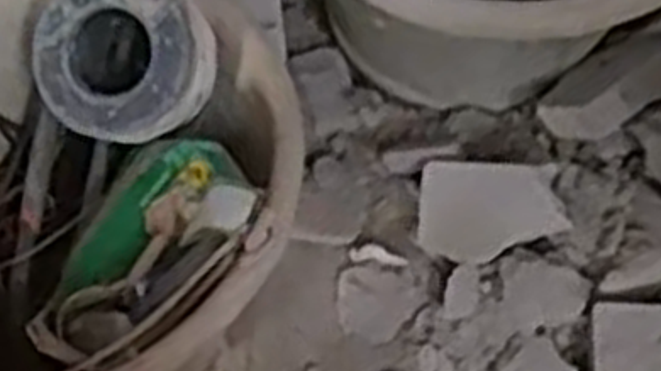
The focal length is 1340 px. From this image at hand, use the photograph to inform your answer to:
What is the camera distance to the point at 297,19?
0.867 meters

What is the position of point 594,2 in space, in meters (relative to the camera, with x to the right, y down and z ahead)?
(0.130, -0.091, 0.677)

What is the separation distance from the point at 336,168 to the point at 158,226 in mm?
199

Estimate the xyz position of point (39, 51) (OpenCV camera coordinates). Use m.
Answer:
(-0.146, -0.067, 0.664)

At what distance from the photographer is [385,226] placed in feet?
2.615

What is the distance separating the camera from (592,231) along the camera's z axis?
29.23 inches

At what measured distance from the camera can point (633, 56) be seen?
2.620 feet

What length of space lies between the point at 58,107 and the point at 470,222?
0.782 ft

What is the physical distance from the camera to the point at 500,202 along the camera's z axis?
29.58 inches

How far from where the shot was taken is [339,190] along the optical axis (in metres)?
0.787

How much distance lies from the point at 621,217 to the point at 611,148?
46 millimetres

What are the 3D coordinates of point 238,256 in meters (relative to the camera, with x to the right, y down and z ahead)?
(-0.041, 0.031, 0.593)

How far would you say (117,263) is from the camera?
2.041 ft

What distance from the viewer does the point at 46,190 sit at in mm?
702

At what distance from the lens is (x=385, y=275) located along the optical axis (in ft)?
2.512

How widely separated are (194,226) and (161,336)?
56 millimetres
